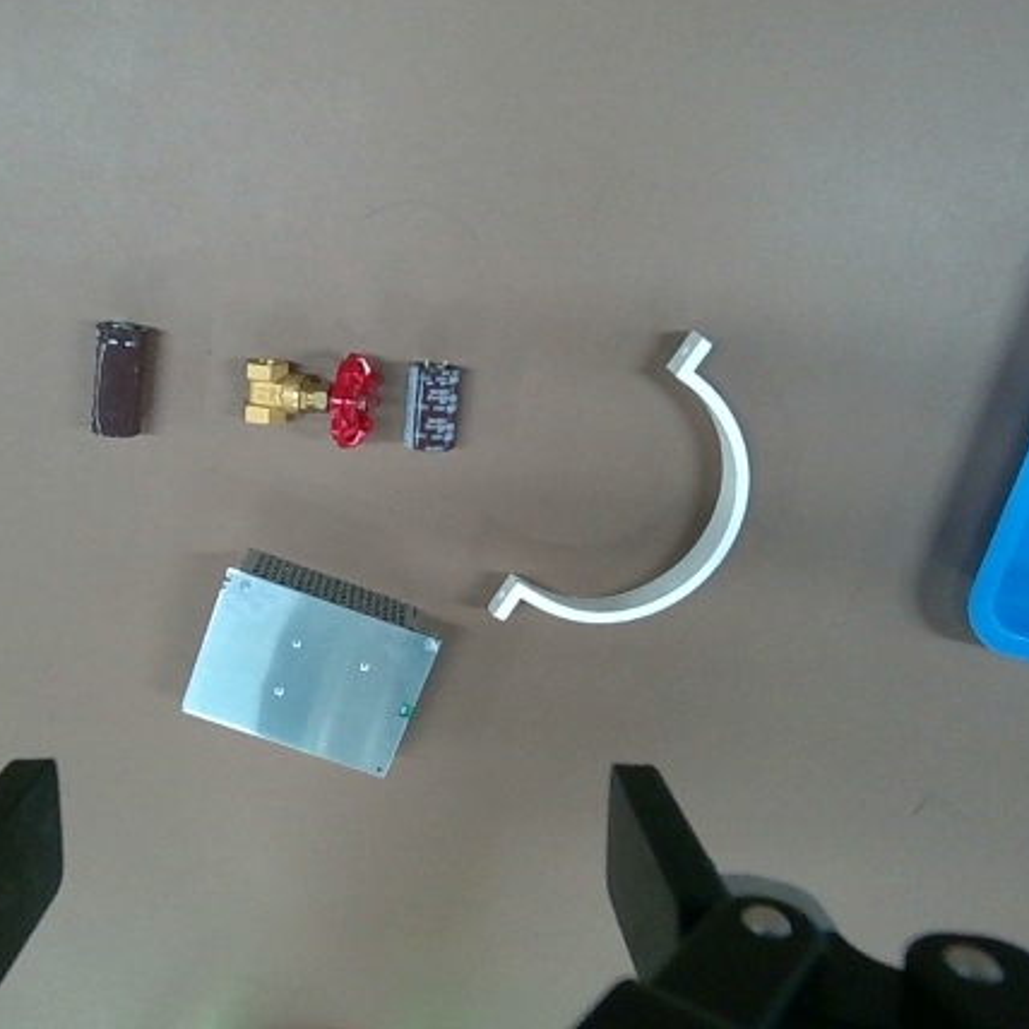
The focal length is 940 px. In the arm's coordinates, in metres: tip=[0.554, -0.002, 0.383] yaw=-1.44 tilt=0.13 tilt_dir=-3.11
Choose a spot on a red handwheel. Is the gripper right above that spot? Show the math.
Red handwheel: at (354, 393)
Spot straight below the gripper: (382, 421)
Gap right in the picture ≈ -0.014 m
Gap up in the picture ≈ 0.024 m
Picture right, in the arm's axes = (cos(yaw), sin(yaw)) = (cos(-1.44), sin(-1.44)) = (0.130, -0.991)
Picture up, in the arm's axes = (-sin(yaw), cos(yaw)) = (0.991, 0.130)
Move = gap right × picture right + gap up × picture up = -0.014 × (0.130, -0.991) + 0.024 × (0.991, 0.130) = (0.022, 0.017) m
New position = tip + move = (0.554, -0.002) + (0.022, 0.017) = (0.576, 0.015) m
Length of the move = √(0.022² + 0.017²) = 0.028 m
Lined up (within 0.02 m)? 0.028 ≥ 0.02, so no
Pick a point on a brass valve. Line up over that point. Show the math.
Brass valve: at (280, 393)
Spot straight below the gripper: (382, 421)
Gap right in the picture ≈ -0.056 m
Gap up in the picture ≈ 0.022 m
Picture right, in the arm's axes = (cos(yaw), sin(yaw)) = (cos(-1.44), sin(-1.44)) = (0.130, -0.991)
Picture up, in the arm's axes = (-sin(yaw), cos(yaw)) = (0.991, 0.130)
Move = gap right × picture right + gap up × picture up = -0.056 × (0.130, -0.991) + 0.022 × (0.991, 0.130) = (0.015, 0.058) m
New position = tip + move = (0.554, -0.002) + (0.015, 0.058) = (0.569, 0.056) m
Length of the move = √(0.015² + 0.058²) = 0.060 m
Lined up before moving (within 0.02 m)? 0.060 ≥ 0.02, so no
